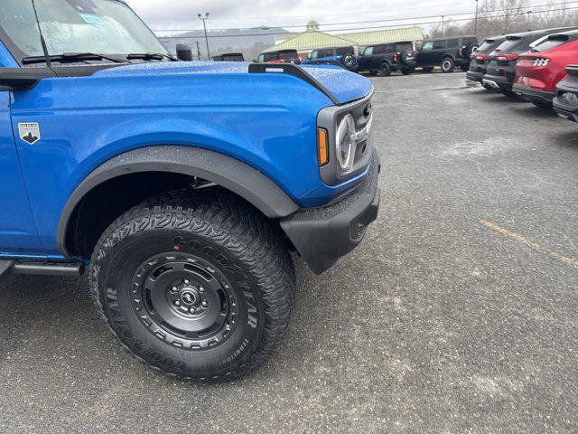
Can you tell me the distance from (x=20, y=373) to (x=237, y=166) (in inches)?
68.0

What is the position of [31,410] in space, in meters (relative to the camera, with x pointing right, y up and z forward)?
(-1.28, -0.96, 2.02)

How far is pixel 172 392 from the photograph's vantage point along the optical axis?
83.8 inches

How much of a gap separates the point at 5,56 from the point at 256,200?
1.48m

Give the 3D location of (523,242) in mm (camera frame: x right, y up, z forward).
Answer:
(1972, -217, 3420)

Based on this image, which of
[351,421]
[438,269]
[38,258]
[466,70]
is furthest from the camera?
[466,70]

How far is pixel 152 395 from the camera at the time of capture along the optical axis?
2.11 metres

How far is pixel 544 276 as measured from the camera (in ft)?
9.61

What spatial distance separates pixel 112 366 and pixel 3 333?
87 cm

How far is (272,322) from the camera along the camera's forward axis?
1.98m

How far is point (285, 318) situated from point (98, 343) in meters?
1.26

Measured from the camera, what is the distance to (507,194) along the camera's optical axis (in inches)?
176

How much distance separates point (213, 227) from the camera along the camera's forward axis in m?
1.85

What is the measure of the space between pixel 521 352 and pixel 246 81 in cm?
204

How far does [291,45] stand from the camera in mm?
63375

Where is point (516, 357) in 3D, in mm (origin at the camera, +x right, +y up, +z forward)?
(1237, -765, 2213)

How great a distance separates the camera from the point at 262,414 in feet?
6.47

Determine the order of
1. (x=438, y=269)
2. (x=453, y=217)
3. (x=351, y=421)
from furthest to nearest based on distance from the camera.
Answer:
(x=453, y=217)
(x=438, y=269)
(x=351, y=421)

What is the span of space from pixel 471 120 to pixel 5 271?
8.55m

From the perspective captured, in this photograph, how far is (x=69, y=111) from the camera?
1.85 metres

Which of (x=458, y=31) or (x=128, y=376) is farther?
(x=458, y=31)

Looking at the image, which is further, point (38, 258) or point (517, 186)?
point (517, 186)
